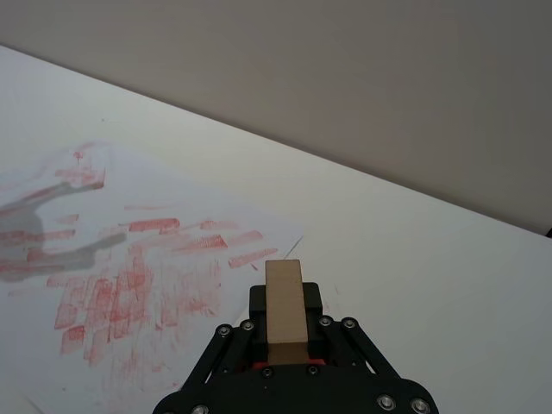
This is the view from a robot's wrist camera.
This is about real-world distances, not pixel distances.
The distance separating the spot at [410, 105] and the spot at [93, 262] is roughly 30.4 cm.
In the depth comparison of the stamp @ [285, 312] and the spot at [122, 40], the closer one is the stamp @ [285, 312].
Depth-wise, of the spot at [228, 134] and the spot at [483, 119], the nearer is the spot at [483, 119].
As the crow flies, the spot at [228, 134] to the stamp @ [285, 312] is 30.9 cm.
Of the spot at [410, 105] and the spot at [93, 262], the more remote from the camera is the spot at [410, 105].
